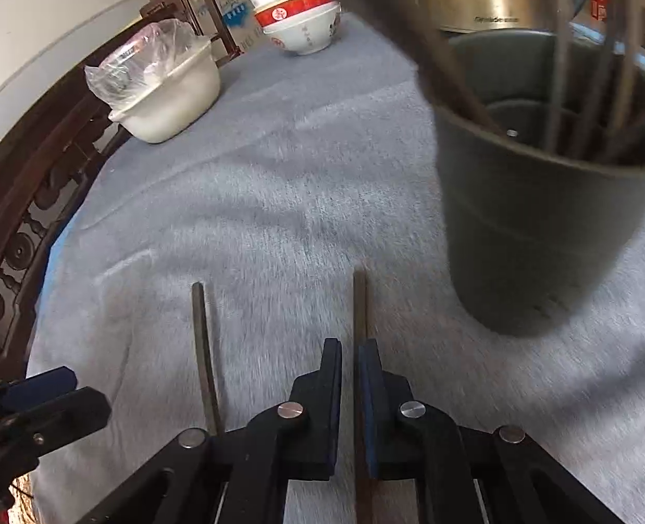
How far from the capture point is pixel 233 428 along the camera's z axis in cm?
13.9

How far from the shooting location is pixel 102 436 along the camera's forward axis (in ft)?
0.534

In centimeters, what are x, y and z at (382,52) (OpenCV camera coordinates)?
(6.4, -23.8, 30.4)

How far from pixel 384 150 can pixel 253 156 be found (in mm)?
116

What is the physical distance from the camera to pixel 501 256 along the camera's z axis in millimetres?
77

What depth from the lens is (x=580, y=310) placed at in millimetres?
106

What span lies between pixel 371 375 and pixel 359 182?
0.130 metres

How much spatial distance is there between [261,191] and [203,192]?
66 millimetres

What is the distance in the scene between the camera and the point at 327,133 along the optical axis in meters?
0.239

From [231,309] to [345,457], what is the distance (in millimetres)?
104

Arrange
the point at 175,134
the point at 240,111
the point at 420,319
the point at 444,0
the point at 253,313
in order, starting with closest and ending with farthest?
the point at 420,319, the point at 253,313, the point at 444,0, the point at 240,111, the point at 175,134

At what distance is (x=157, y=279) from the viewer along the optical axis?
0.727 ft

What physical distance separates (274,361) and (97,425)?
9.3cm

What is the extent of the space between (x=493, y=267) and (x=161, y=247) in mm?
242

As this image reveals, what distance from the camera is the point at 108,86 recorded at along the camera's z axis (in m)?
0.305

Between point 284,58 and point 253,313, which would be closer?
point 253,313

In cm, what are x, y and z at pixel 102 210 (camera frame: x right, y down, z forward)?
(-29.3, -6.7, 35.1)

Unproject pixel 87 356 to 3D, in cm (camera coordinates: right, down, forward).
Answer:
(-20.3, 7.9, 21.1)

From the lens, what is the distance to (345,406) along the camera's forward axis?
125 mm

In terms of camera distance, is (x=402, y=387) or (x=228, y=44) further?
(x=228, y=44)

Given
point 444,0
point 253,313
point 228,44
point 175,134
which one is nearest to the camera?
point 253,313

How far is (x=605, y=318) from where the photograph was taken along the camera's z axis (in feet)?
0.327
